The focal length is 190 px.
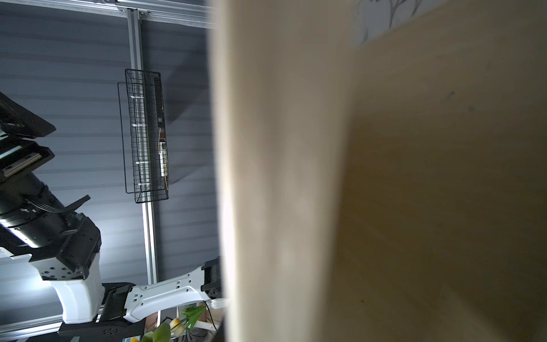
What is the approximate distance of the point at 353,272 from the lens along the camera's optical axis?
0.364 feet

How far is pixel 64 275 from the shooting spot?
31.1cm

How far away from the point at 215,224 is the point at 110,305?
40.3cm

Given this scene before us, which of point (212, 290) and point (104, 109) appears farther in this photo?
point (104, 109)

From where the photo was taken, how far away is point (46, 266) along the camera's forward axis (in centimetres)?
29.1

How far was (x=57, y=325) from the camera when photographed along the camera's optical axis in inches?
26.60

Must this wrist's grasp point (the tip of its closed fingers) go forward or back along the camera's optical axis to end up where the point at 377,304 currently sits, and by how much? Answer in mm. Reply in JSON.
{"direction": "back", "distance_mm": 28}

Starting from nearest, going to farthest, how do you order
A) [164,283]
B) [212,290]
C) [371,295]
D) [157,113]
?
[371,295] → [164,283] → [212,290] → [157,113]

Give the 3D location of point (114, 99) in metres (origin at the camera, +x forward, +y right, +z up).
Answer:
(0.673, -0.528, 0.224)

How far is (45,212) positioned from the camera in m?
0.284

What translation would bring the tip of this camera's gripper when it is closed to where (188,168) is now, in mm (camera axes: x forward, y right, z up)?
(663, -304, 49)

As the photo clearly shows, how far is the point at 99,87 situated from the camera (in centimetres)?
65.8

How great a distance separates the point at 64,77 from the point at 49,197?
22.33 inches

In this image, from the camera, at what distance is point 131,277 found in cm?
74.5

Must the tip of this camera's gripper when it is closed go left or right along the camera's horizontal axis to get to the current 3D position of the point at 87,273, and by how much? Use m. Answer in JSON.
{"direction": "left", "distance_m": 0.324}

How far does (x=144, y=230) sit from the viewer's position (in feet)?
2.429

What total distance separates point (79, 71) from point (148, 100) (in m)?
0.225

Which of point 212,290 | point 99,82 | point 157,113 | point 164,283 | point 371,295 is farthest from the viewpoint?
point 99,82

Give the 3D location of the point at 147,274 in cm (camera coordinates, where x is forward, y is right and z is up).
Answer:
(75.9, -46.6, -39.3)

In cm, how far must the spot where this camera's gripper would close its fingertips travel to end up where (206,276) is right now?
46.6

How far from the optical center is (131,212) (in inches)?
28.45

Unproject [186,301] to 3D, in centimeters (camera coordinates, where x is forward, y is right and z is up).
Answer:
(46.6, -19.2, -30.5)

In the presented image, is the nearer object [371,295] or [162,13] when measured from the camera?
[371,295]

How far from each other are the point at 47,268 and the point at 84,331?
211 mm

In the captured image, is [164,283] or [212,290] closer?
[164,283]

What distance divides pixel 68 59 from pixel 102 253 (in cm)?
63.8

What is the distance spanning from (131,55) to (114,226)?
57.6 cm
